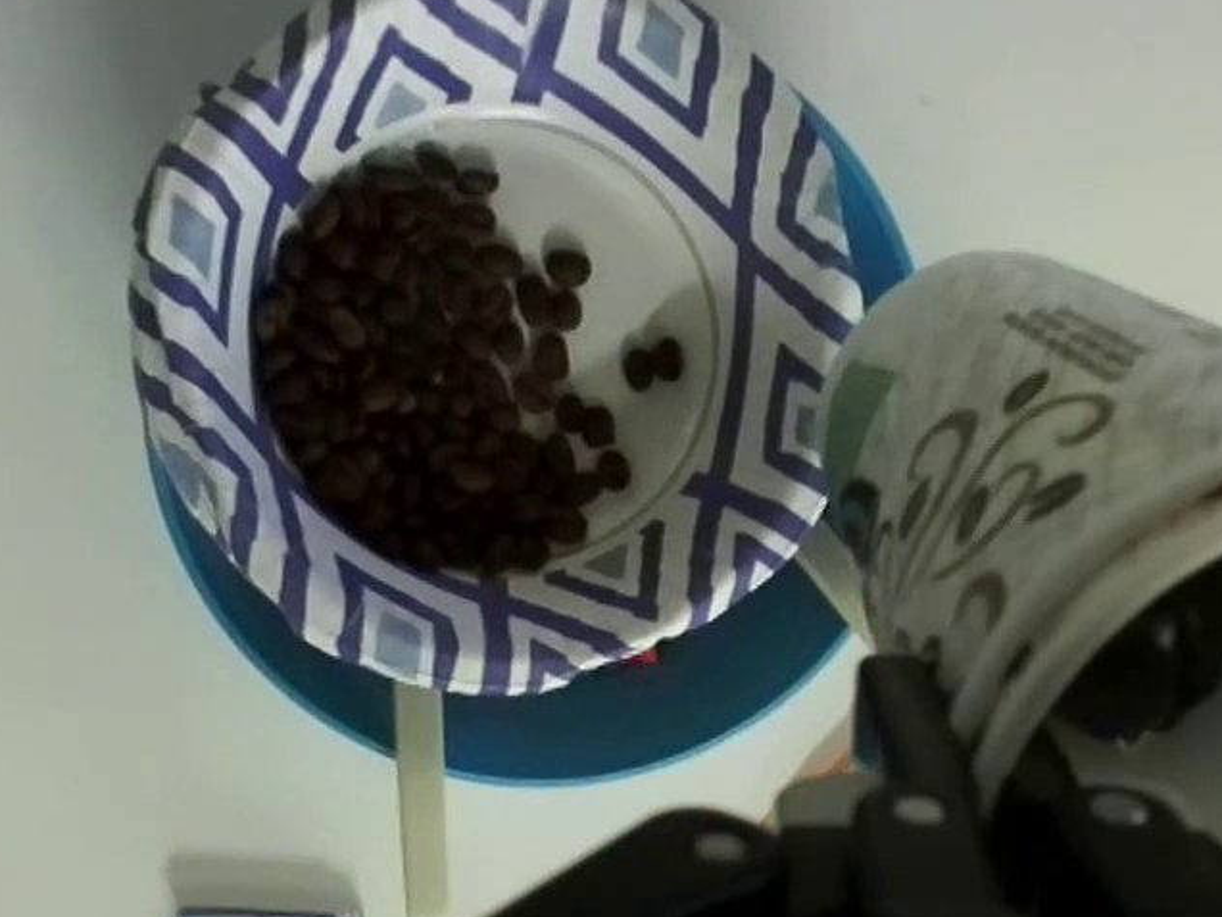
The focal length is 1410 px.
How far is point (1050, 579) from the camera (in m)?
0.147
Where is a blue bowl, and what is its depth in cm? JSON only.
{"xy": [734, 666], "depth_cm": 35.4}
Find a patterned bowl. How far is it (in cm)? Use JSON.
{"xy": [513, 50], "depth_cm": 29.3}
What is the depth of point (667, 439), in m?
0.334
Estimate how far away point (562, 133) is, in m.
0.313
